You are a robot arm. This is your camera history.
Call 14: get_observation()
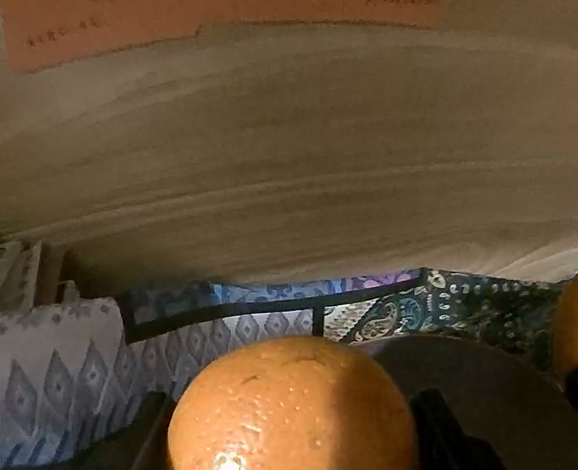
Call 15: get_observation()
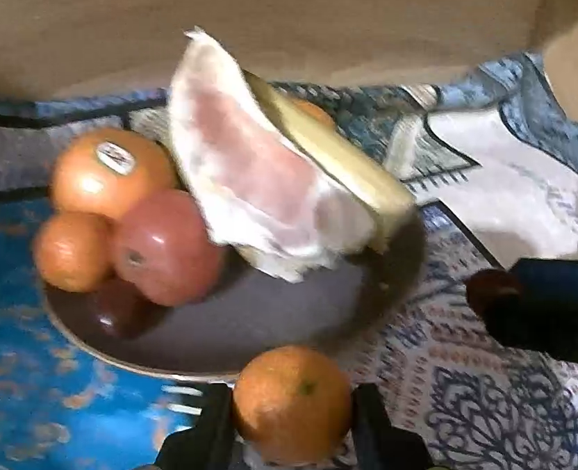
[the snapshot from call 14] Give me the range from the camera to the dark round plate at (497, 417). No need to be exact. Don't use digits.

twenty-one centimetres

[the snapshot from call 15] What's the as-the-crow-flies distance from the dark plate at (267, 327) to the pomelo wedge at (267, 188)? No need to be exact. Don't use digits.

six centimetres

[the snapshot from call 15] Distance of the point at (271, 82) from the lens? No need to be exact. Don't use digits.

thirty centimetres

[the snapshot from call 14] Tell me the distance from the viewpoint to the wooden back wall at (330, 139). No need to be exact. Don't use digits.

twenty-one centimetres

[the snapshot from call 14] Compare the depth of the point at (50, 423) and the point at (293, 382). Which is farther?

the point at (50, 423)

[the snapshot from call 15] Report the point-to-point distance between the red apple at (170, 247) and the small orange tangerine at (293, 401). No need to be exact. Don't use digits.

nine centimetres

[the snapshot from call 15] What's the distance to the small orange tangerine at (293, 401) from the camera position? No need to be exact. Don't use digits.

ten centimetres

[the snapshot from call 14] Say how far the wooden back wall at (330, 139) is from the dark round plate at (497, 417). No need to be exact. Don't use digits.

eighteen centimetres

